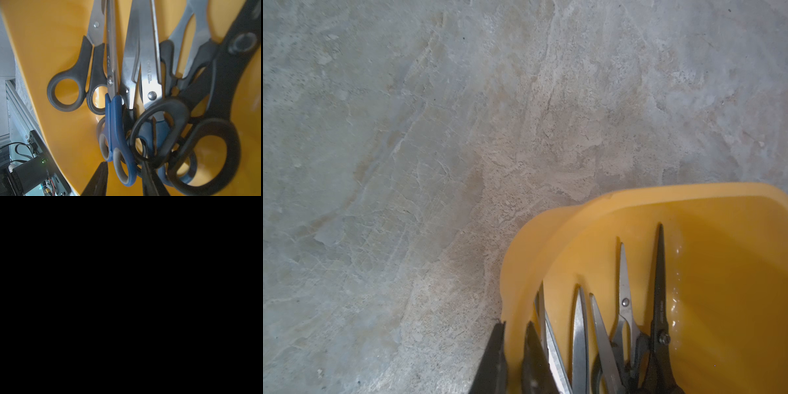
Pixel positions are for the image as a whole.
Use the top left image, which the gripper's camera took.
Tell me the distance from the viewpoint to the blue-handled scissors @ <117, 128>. 95 millimeters
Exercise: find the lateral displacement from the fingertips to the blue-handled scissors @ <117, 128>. left by 8 millimeters
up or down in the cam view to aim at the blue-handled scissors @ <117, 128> up
